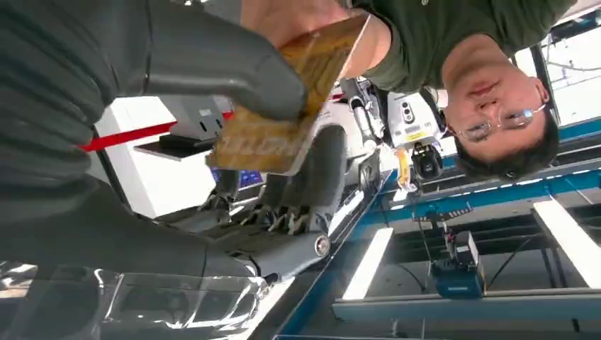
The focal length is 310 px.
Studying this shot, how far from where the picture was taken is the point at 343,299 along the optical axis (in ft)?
8.472

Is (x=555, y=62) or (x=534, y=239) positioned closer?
(x=534, y=239)

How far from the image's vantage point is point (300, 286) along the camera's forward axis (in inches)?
130.99

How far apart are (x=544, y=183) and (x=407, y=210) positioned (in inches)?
63.22

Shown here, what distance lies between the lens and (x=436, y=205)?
4114mm

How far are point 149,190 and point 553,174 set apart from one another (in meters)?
4.476

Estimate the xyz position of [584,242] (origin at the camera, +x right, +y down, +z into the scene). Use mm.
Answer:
(2135, 527, 2282)

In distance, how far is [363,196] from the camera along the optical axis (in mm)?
4710

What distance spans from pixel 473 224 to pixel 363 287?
1.585 metres

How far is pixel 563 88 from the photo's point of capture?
376.2cm

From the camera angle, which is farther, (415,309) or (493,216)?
(493,216)

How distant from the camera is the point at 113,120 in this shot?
10.586 feet

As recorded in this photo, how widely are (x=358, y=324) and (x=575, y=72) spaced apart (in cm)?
397.7

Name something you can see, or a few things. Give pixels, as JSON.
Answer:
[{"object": "card", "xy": [261, 136]}]

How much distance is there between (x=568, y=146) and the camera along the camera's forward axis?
11.437ft

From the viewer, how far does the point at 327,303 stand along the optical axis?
2934mm

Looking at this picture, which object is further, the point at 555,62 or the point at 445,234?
the point at 555,62

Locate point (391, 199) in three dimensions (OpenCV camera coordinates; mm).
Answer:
(1394, 410, 4705)
